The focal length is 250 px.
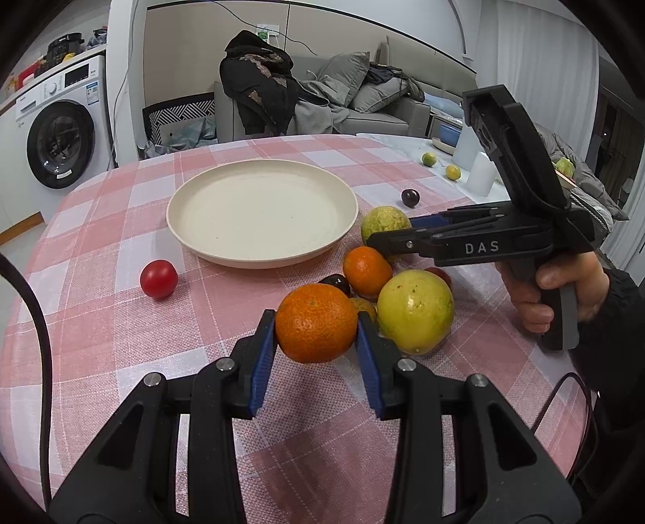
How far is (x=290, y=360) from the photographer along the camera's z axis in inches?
6.89

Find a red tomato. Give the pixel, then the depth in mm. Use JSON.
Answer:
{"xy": [158, 278], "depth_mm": 185}

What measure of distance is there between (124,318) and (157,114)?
2.153 m

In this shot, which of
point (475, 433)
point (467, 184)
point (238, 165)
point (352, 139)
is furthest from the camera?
point (467, 184)

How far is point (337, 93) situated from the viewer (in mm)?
1524

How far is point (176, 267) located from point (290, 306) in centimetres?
18.1

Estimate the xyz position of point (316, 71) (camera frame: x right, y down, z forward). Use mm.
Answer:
(-1, -1810, 1998)

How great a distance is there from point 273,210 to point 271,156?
21.3cm

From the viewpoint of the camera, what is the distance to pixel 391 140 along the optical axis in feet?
3.691

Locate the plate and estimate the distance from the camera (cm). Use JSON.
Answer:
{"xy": [258, 264], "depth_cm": 21.4}

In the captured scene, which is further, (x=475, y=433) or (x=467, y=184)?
(x=467, y=184)

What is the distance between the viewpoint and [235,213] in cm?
30.3

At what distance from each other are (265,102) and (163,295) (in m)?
1.090

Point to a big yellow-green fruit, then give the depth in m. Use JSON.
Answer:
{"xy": [415, 310], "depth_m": 0.152}

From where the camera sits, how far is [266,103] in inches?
39.03

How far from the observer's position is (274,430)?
5.22 inches

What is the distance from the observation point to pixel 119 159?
1040mm

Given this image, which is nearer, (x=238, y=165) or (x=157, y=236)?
(x=157, y=236)

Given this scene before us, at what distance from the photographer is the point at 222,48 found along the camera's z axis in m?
1.486

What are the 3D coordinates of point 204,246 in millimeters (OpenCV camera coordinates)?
(-122, -6, 252)
